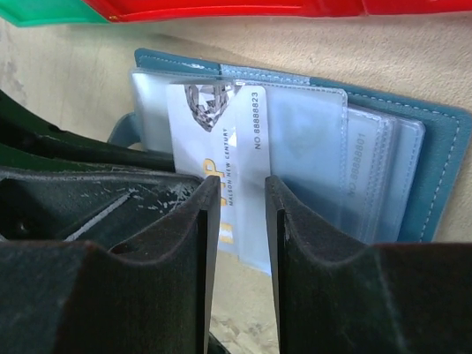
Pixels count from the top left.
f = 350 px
Tell me the sideways offset of the card holder seen at (448, 124) relative to the end effector.
A. left: 0.066 metres B. right: 0.066 metres
Answer:
B
